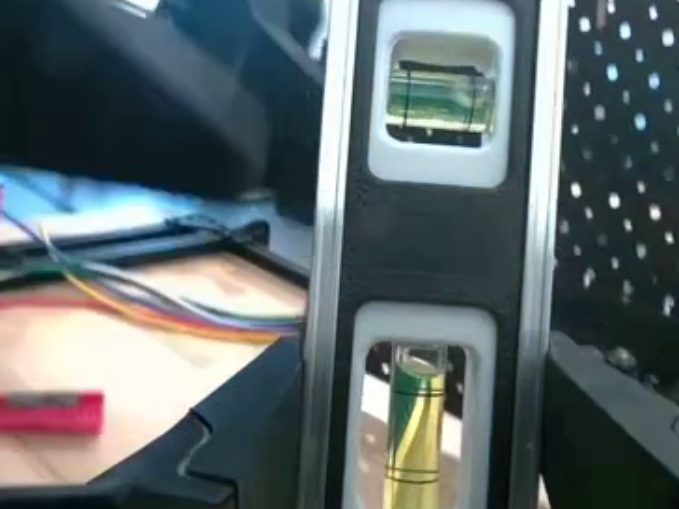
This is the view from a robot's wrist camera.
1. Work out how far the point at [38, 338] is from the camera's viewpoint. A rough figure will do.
Approximately 513 millimetres.
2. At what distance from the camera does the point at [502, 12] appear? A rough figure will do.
Approximately 95 millimetres.
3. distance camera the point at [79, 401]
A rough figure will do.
Approximately 418 millimetres.
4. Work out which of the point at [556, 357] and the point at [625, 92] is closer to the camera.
The point at [556, 357].
